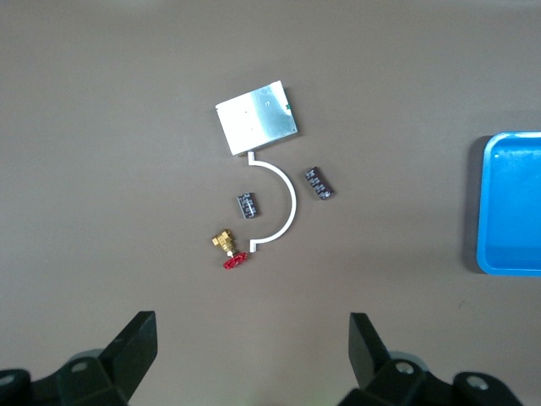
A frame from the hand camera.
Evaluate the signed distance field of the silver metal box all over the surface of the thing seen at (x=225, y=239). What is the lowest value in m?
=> 0.15 metres
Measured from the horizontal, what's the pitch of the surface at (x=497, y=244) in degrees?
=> 1 degree
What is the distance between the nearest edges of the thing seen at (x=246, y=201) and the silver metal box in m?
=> 0.08 metres
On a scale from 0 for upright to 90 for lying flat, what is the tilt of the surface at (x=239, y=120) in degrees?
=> 88 degrees
